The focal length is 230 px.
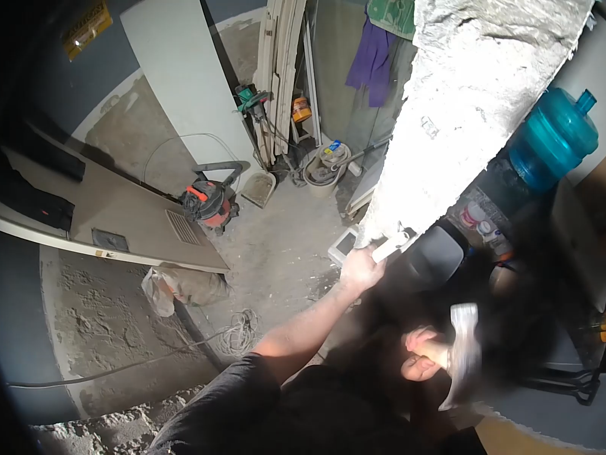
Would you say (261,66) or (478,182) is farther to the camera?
(261,66)

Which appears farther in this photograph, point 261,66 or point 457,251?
point 261,66

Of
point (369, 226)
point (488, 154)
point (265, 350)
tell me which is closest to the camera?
point (488, 154)

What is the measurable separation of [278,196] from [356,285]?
148.0cm

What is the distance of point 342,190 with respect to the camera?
1.80m

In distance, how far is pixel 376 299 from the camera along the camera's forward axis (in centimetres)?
142.7

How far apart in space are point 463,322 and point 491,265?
1440 mm

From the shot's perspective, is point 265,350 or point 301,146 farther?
point 301,146

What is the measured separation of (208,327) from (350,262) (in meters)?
1.49

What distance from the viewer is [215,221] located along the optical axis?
1.68m

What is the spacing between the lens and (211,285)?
4.602 feet

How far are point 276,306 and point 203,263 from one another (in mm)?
582

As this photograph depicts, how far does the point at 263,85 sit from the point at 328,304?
1.51 m

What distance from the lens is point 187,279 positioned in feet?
3.68

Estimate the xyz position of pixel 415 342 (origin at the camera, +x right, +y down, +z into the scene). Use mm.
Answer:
(180, 189, 316)

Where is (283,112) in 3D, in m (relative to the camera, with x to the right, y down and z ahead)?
(-0.179, -0.896, 1.671)

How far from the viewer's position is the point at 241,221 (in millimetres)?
1778

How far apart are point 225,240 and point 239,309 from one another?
21.33 inches

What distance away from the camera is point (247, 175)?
1923 mm

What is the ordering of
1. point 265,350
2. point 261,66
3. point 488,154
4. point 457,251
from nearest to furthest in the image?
point 488,154 → point 265,350 → point 457,251 → point 261,66

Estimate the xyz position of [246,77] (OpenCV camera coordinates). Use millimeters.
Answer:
(-462, -1110, 1435)

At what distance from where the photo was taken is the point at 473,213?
3.841ft

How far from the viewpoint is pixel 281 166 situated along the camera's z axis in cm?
195.2
